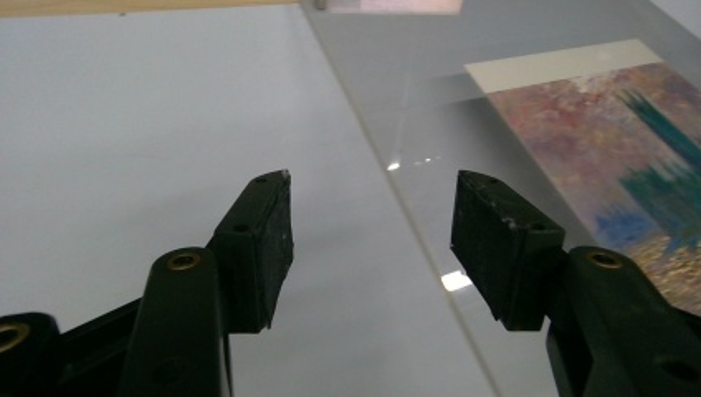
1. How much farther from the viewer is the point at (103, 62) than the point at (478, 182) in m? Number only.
0.074
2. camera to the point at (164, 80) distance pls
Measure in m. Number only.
0.179
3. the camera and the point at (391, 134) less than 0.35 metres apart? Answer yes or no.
Yes
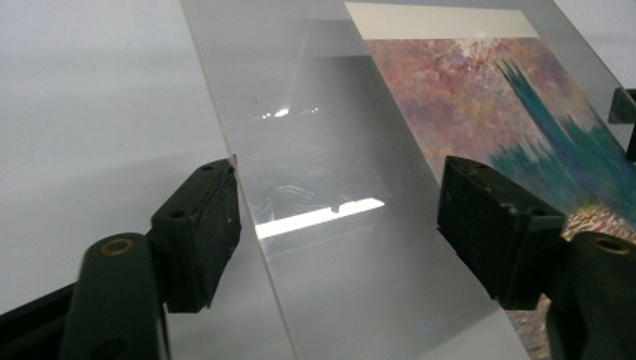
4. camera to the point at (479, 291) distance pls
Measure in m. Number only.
0.158
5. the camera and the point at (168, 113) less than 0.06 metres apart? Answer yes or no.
No
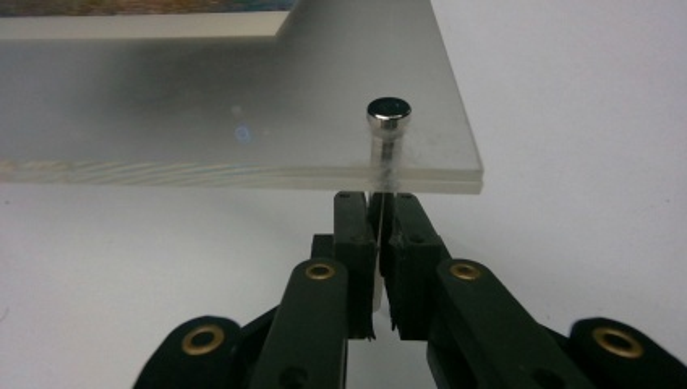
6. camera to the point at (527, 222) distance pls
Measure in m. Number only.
0.136
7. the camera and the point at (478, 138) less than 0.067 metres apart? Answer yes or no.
No
